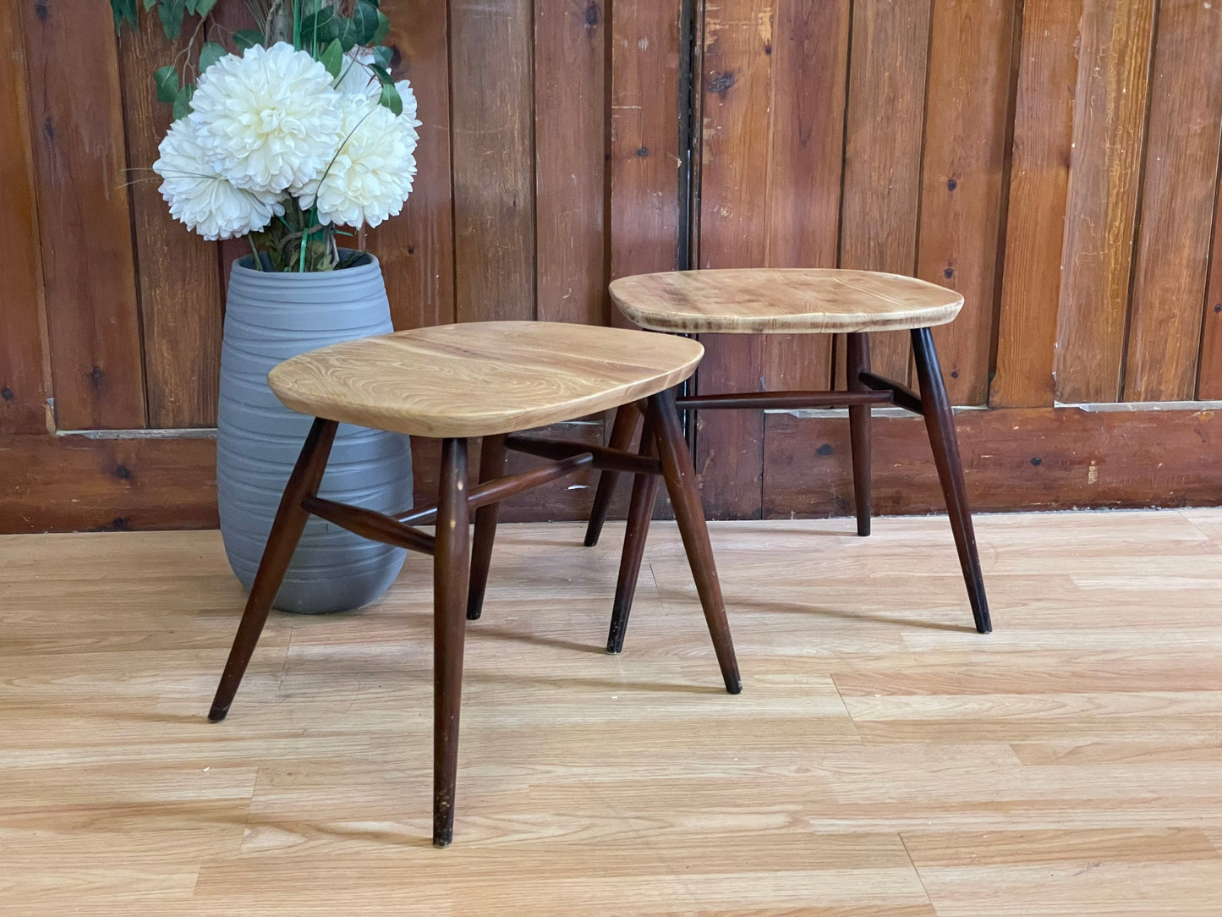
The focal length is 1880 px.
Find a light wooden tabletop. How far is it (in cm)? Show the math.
Pixel: (480, 376)
Endpoints: (271, 387), (697, 362)
Apparent size = sqrt((697 - 271)^2 + (387 - 362)^2) = 427 px
Real size ≈ 41.8 cm
Distance from the camera = focal length * real size / apparent size = 1880 * 41.8 / 427 = 184.0 cm
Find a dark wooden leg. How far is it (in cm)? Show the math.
Pixel: (447, 630)
Endpoints: (440, 846), (455, 439)
Apparent size = sqrt((455 - 440)^2 + (846 - 439)^2) = 407 px
Real size ≈ 38.3 cm
Distance from the camera = focal length * real size / apparent size = 1880 * 38.3 / 407 = 176.9 cm
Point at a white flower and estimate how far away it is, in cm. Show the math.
Pixel: (268, 118)
Endpoints: (208, 68), (326, 165)
Apparent size = sqrt((326 - 208)^2 + (165 - 68)^2) = 153 px
Real size ≈ 16.1 cm
Distance from the camera = focal length * real size / apparent size = 1880 * 16.1 / 153 = 197.8 cm
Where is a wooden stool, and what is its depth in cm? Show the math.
Pixel: (453, 414)
Endpoints: (208, 714), (695, 343)
Apparent size = sqrt((695 - 208)^2 + (714 - 343)^2) = 612 px
Real size ≈ 60.6 cm
Distance from the camera = focal length * real size / apparent size = 1880 * 60.6 / 612 = 186.2 cm
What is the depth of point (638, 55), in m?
2.35
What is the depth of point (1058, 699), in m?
2.02
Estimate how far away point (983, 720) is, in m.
1.98
